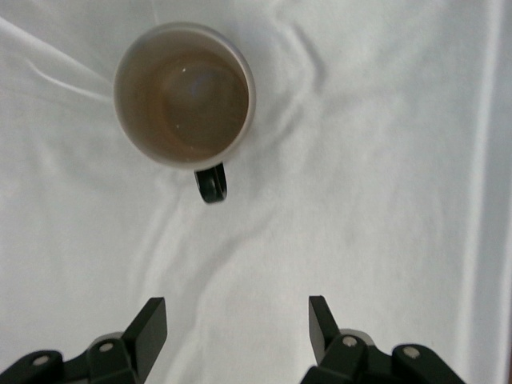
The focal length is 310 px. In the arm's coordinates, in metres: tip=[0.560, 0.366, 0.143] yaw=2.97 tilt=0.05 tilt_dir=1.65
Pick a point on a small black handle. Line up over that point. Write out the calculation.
Small black handle: at (212, 186)
Going straight down, the gripper lands at: (243, 229)
Offset right in the image ≈ -0.023 m
Offset up in the image ≈ 0.051 m
Image right, in the arm's axes = (cos(yaw), sin(yaw)) = (cos(2.97), sin(2.97)) = (-0.985, 0.171)
Image up, in the arm's axes = (-sin(yaw), cos(yaw)) = (-0.171, -0.985)
Move = offset right × image right + offset up × image up = -0.023 × (-0.985, 0.171) + 0.051 × (-0.171, -0.985) = (0.014, -0.054) m
New position = tip + move = (0.560, 0.366) + (0.014, -0.054) = (0.574, 0.312) m
Length of the move = √(0.014² + (-0.054)²) = 0.056 m
Lined up before the move (within 0.02 m)? 0.056 ≥ 0.02, so no
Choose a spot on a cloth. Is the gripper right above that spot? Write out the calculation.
Cloth: at (369, 172)
Going straight down, the gripper lands at: (243, 229)
Offset right in the image ≈ 0.121 m
Offset up in the image ≈ 0.056 m
Image right, in the arm's axes = (cos(yaw), sin(yaw)) = (cos(2.97), sin(2.97)) = (-0.985, 0.171)
Image up, in the arm's axes = (-sin(yaw), cos(yaw)) = (-0.171, -0.985)
Move = offset right × image right + offset up × image up = 0.121 × (-0.985, 0.171) + 0.056 × (-0.171, -0.985) = (-0.129, -0.034) m
New position = tip + move = (0.560, 0.366) + (-0.129, -0.034) = (0.431, 0.332) m
Length of the move = √((-0.129)² + (-0.034)²) = 0.133 m
Lined up (within 0.02 m)? 0.133 ≥ 0.02, so no
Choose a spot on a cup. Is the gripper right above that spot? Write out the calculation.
Cup: at (186, 94)
Going straight down, the gripper lands at: (243, 229)
Offset right in the image ≈ -0.050 m
Offset up in the image ≈ 0.128 m
Image right, in the arm's axes = (cos(yaw), sin(yaw)) = (cos(2.97), sin(2.97)) = (-0.985, 0.171)
Image up, in the arm's axes = (-sin(yaw), cos(yaw)) = (-0.171, -0.985)
Move = offset right × image right + offset up × image up = -0.050 × (-0.985, 0.171) + 0.128 × (-0.171, -0.985) = (0.027, -0.135) m
New position = tip + move = (0.560, 0.366) + (0.027, -0.135) = (0.587, 0.231) m
Length of the move = √(0.027² + (-0.135)²) = 0.138 m
Lined up (within 0.02 m)? 0.138 ≥ 0.02, so no
